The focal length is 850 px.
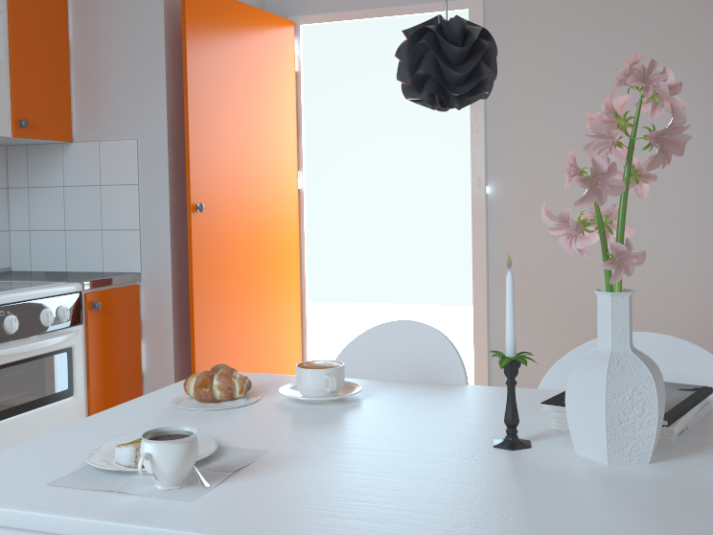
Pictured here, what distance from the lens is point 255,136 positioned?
3830mm

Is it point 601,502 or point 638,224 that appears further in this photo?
point 638,224

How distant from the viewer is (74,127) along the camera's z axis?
3593 mm

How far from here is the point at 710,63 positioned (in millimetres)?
3544

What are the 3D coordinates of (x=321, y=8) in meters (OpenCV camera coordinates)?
(-0.17, -1.28, 4.13)

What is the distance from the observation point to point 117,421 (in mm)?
1501

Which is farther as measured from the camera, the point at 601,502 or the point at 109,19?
the point at 109,19

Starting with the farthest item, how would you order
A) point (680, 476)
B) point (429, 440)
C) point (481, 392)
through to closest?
point (481, 392) > point (429, 440) > point (680, 476)

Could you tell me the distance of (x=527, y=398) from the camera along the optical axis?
160 centimetres

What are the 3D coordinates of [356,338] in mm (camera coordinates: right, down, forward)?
(2, 170, 2042)

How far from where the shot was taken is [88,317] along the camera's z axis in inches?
127

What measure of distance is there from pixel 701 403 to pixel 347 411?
2.00ft

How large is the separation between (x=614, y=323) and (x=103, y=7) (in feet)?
9.62

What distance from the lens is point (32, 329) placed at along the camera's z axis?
2.92m

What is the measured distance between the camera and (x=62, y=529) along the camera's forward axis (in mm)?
1056

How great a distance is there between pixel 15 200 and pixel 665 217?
283cm

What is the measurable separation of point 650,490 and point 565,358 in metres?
0.68

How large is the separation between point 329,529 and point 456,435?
0.42 metres

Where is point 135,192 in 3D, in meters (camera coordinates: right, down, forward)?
(-0.91, -0.31, 3.51)

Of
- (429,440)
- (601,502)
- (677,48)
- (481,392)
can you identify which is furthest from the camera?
(677,48)

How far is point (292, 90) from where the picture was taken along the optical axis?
13.5 ft

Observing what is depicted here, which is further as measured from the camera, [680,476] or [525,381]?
[525,381]

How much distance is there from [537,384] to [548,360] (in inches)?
4.9
